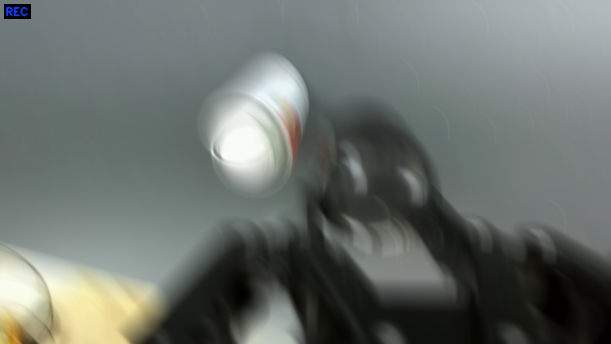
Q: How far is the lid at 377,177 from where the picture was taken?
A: 13.6 cm
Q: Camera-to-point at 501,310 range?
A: 7.9 cm
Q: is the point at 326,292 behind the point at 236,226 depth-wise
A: no
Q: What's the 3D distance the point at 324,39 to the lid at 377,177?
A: 22.2 cm
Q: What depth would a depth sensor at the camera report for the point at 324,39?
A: 32.0 cm
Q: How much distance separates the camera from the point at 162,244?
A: 43.9 cm
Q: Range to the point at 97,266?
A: 46.2 cm
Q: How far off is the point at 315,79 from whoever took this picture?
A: 33.7 cm
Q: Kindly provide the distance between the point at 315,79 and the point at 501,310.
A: 28.7 cm
